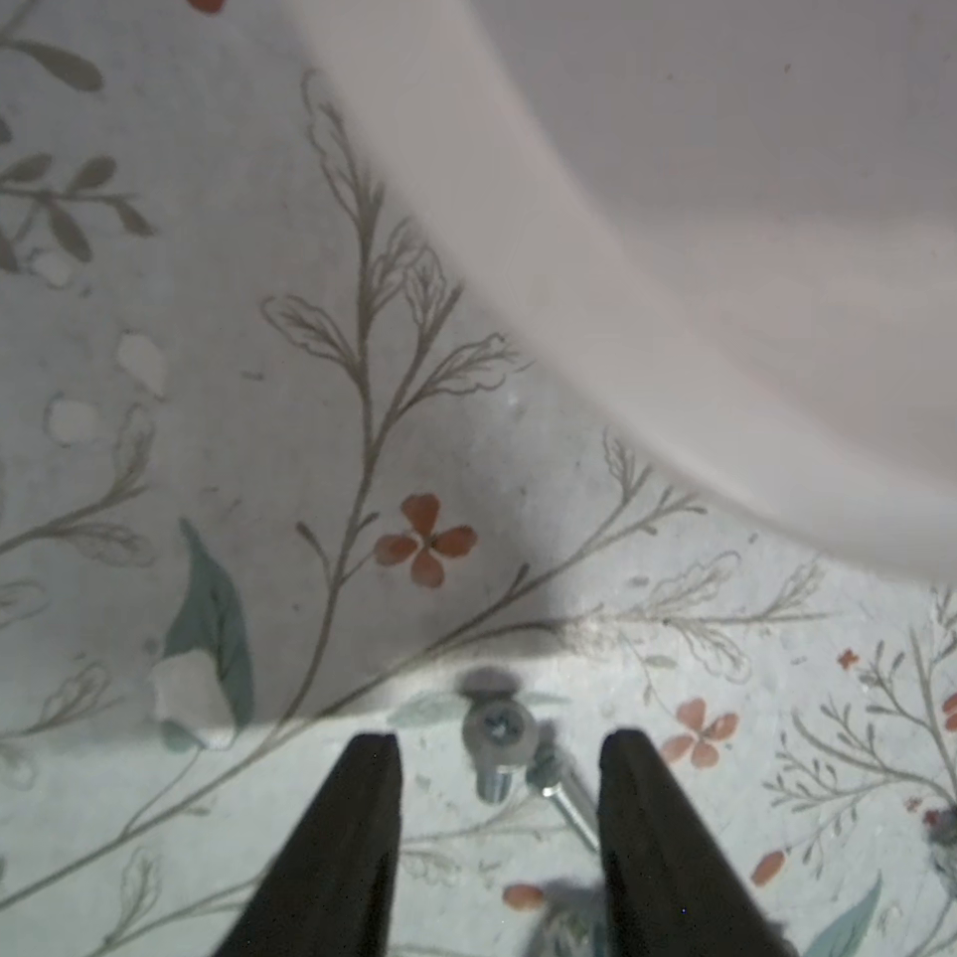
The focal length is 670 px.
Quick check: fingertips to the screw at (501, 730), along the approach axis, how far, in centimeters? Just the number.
0.9

